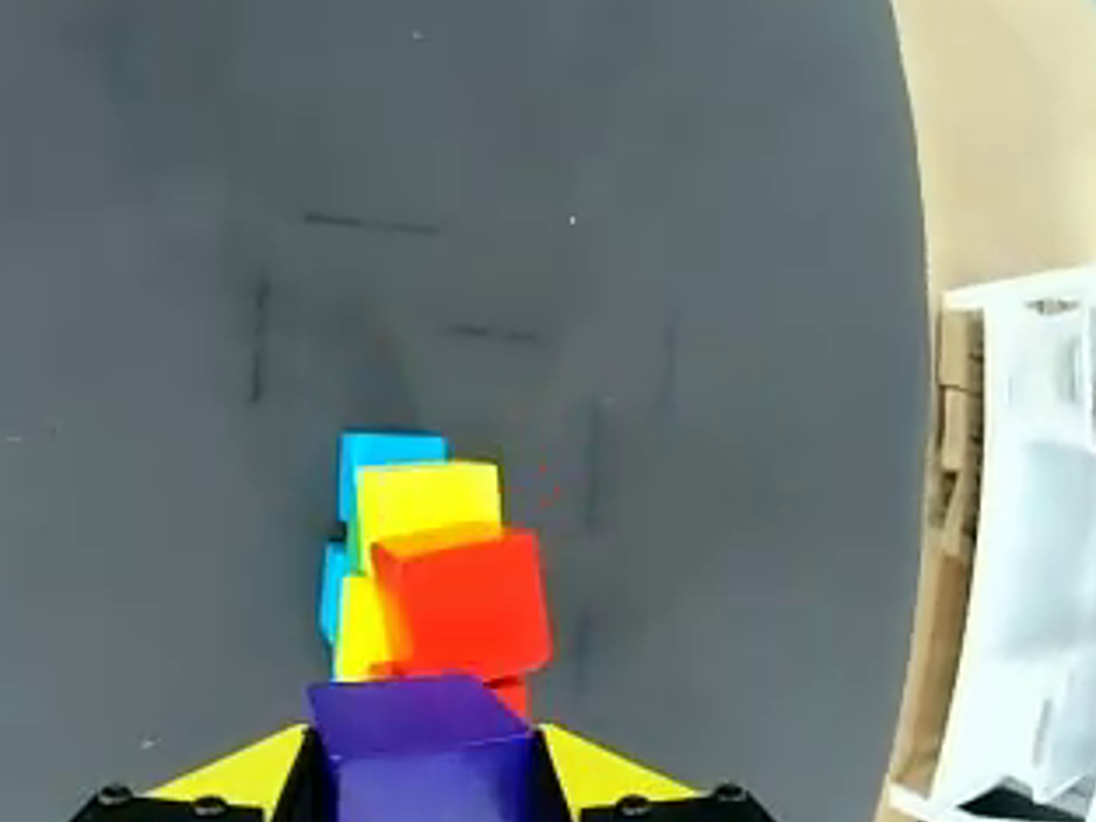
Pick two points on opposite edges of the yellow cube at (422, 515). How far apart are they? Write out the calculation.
True span ≈ 3.4 cm
Endpoints: (357, 520), (497, 511)
Span in pixels = √((497 − 357)² + (520 − 511)²) = 140 px
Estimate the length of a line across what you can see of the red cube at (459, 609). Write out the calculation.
True span ≈ 3.3 cm
Endpoints: (391, 618), (543, 598)
Span in pixels = √((543 − 391)² + (618 − 598)²) = 153 px
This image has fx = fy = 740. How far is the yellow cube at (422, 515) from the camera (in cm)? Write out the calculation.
Distance from the camera = focal length × true span ÷ span in pixels = 740 × 3.4 ÷ 140 = 18.0 cm
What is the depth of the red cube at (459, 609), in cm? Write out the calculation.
Distance from the camera = focal length × true span ÷ span in pixels = 740 × 3.3 ÷ 153 = 16.0 cm
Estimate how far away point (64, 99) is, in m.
0.223
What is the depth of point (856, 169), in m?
0.325
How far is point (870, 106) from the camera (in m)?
0.329
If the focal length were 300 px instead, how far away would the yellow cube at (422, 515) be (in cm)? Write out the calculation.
Distance from the camera = focal length × true span ÷ span in pixels = 300 × 3.4 ÷ 140 = 7.3 cm
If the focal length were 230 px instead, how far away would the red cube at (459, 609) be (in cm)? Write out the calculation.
Distance from the camera = focal length × true span ÷ span in pixels = 230 × 3.3 ÷ 153 = 5.0 cm
